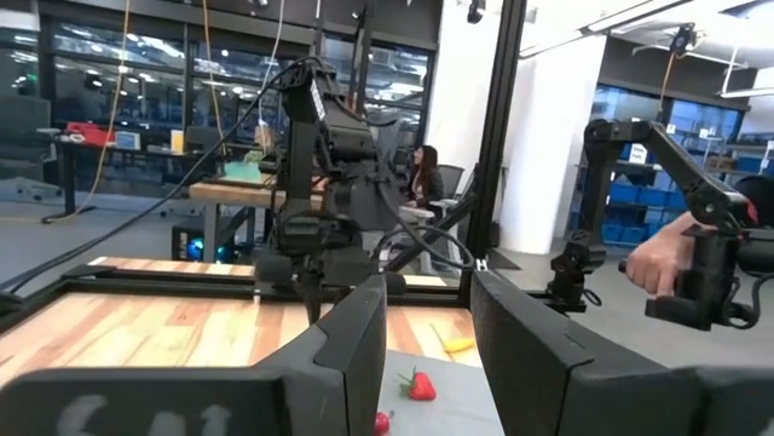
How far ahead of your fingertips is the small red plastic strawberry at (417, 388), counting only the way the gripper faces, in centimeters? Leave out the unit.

29.2

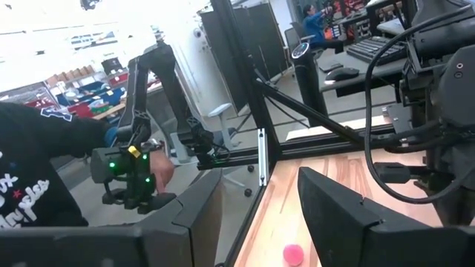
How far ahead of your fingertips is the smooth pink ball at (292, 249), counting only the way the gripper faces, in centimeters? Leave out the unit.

19.7

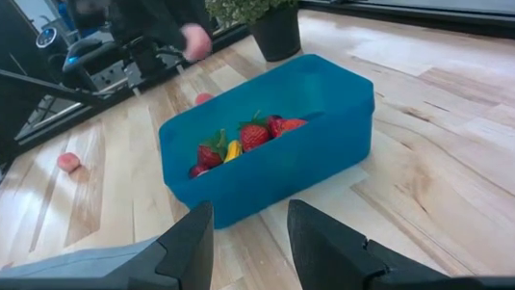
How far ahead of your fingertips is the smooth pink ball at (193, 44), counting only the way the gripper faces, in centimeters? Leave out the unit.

20.5

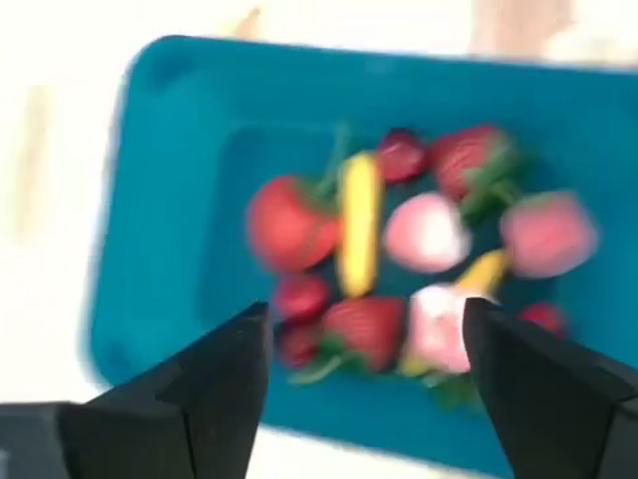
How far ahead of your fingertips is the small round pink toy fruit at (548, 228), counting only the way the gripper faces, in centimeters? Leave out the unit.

5.7

